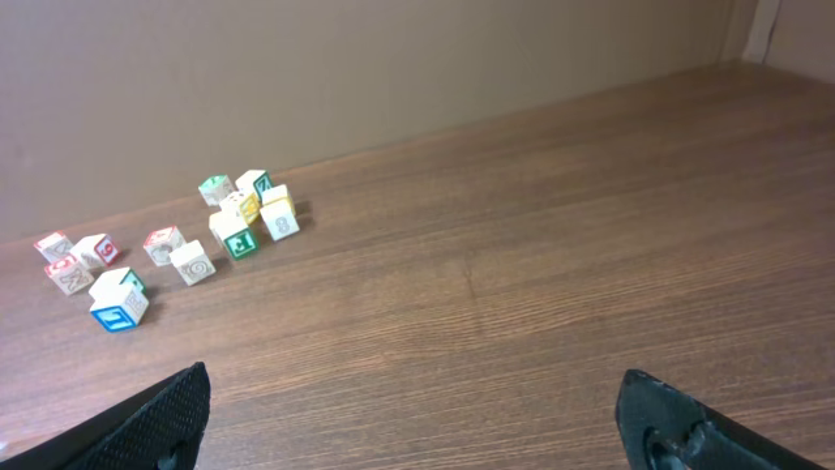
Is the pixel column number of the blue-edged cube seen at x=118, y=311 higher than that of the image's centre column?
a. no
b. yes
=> a
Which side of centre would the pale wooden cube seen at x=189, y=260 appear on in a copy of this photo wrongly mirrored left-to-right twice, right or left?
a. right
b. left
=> b
